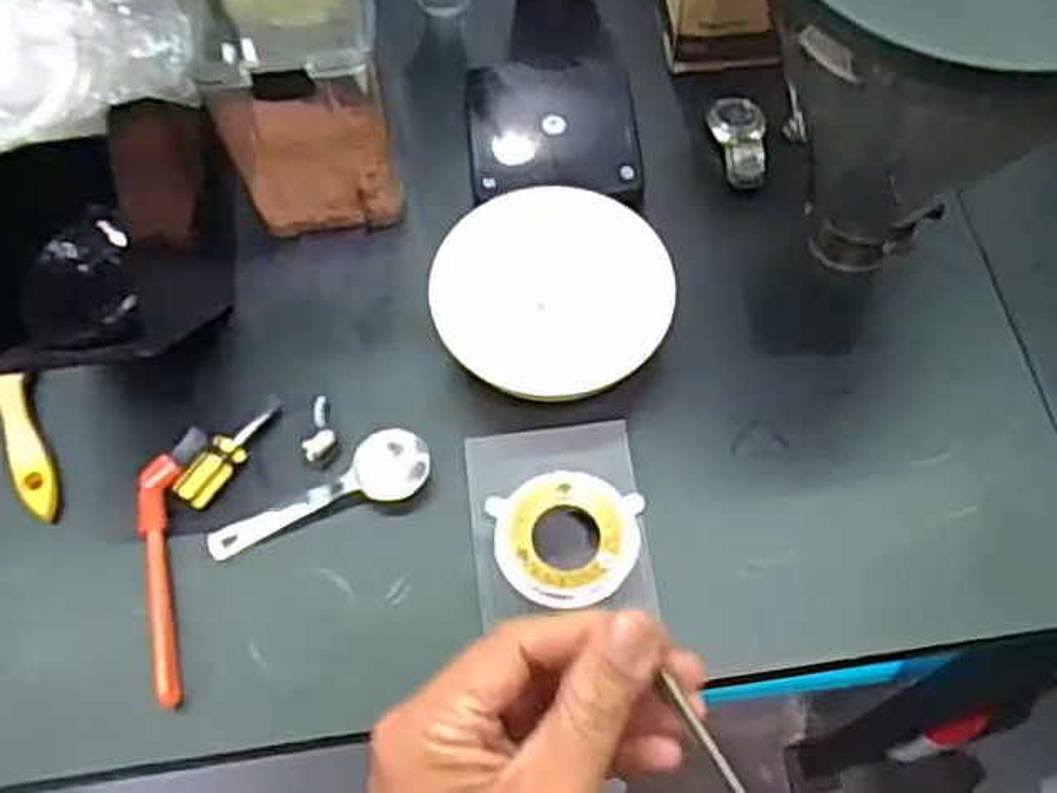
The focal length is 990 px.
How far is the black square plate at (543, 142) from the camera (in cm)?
69.8
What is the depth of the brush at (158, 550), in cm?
56.6
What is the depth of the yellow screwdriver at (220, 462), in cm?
59.2
